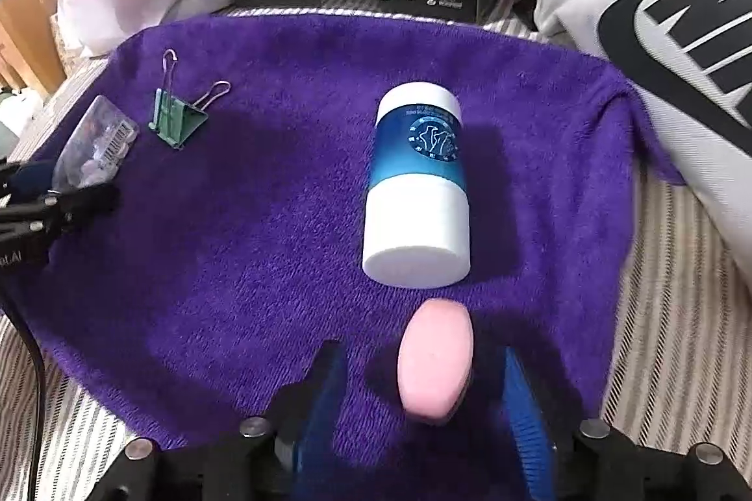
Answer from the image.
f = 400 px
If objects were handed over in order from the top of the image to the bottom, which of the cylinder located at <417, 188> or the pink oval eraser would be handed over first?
the cylinder
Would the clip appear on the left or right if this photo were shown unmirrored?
left
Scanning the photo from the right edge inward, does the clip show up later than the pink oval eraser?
yes
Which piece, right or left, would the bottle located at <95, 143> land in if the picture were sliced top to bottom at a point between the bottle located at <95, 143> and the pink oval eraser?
left
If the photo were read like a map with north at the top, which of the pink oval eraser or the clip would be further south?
the pink oval eraser
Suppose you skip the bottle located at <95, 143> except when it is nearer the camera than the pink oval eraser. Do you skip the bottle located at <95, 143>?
yes
